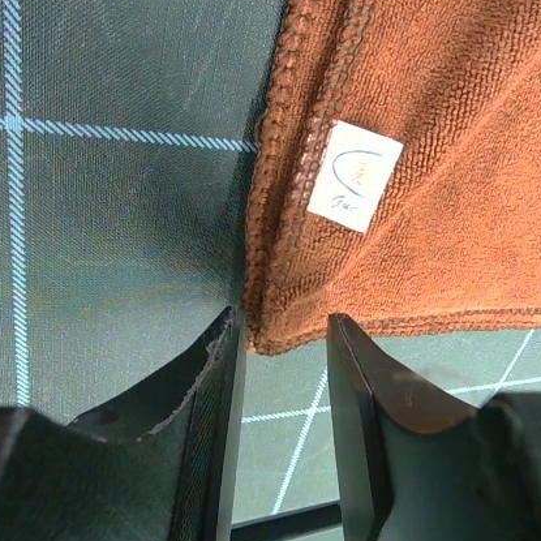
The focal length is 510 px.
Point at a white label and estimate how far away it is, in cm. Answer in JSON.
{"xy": [361, 158], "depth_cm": 13.3}
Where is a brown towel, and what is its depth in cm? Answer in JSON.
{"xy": [537, 74], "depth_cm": 14.6}
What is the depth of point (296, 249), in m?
0.144
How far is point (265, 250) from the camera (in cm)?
14.5
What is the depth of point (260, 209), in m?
0.139
